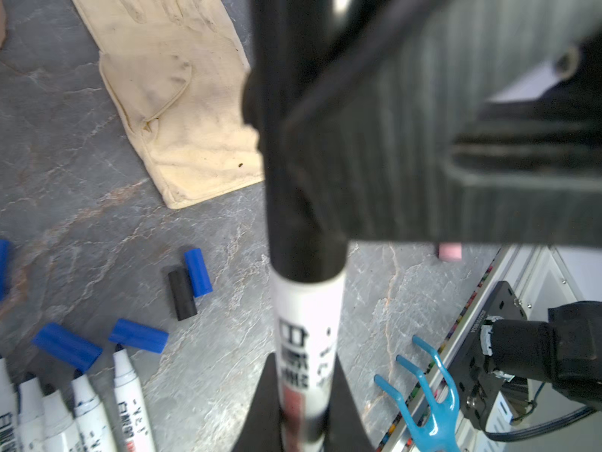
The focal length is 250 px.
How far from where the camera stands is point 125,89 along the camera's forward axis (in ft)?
0.65

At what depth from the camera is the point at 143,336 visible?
0.555 feet

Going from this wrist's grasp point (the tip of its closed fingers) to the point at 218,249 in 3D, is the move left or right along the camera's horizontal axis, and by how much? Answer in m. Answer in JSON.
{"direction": "left", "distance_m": 0.067}

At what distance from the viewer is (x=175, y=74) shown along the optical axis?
0.22 m

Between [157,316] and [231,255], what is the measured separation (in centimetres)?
6.9

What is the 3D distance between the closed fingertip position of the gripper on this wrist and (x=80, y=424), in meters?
0.15

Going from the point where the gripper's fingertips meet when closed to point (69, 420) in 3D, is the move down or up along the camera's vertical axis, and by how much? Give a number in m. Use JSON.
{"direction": "down", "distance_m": 0.053}

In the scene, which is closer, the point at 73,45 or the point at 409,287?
the point at 73,45

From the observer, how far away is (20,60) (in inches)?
7.12

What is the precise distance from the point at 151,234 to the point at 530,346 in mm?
400

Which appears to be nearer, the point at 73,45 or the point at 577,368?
the point at 73,45

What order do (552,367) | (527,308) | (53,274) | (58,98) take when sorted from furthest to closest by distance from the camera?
(527,308)
(552,367)
(58,98)
(53,274)

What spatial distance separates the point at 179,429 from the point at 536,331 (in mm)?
365

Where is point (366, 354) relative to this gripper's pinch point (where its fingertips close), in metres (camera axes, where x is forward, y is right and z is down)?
(0.164, 0.068, 0.071)

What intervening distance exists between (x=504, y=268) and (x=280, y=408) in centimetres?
47.5

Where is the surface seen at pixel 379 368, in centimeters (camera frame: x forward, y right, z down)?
(26.2, 7.9, 13.6)

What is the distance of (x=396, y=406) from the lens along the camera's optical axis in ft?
0.85

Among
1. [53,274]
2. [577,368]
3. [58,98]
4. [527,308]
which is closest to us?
[53,274]

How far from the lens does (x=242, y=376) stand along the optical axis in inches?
7.95

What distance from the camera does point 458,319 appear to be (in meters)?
0.33

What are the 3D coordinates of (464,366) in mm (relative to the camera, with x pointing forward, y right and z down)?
(311, 197, 157)

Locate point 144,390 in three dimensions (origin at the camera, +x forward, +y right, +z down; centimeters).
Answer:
(17.2, -10.7, 10.4)

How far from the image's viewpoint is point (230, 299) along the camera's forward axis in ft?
0.69

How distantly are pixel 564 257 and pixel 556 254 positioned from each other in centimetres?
2.6

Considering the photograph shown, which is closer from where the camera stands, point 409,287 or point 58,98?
point 58,98

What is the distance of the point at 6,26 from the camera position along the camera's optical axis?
18.1cm

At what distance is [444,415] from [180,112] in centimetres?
36.8
